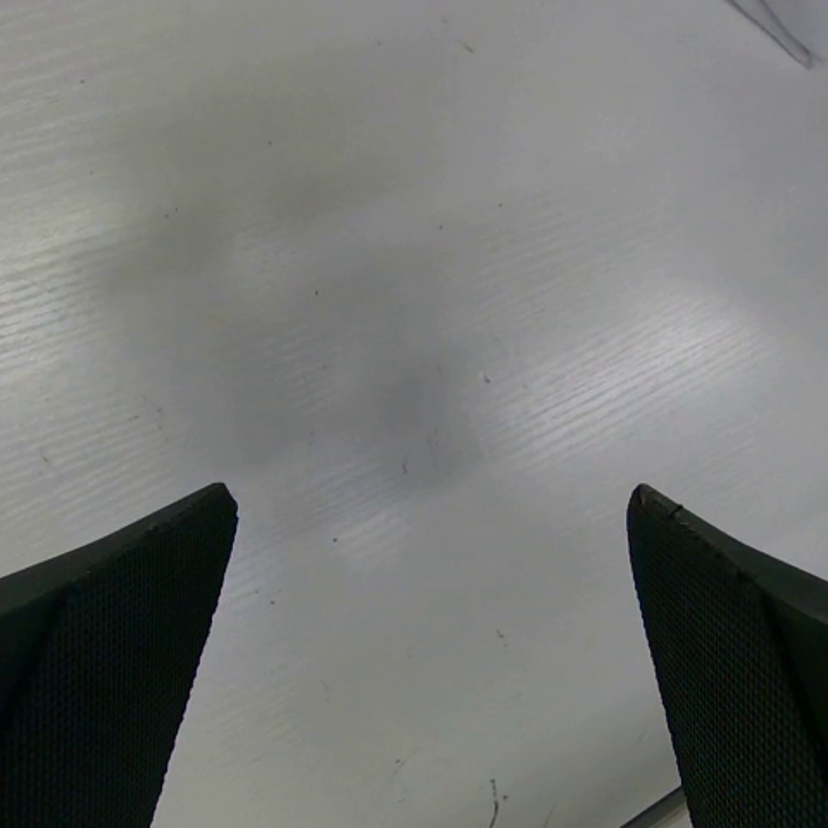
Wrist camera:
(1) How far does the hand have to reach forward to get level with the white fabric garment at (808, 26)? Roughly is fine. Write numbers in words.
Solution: twenty-five centimetres
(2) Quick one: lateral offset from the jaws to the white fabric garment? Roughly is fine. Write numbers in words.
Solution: sixteen centimetres to the right
